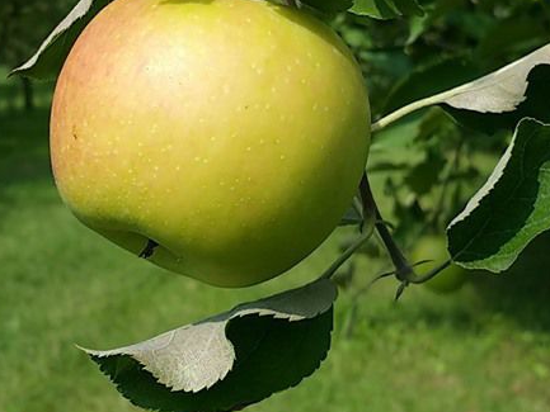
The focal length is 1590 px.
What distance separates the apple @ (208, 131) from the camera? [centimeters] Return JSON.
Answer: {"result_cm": 38.2}
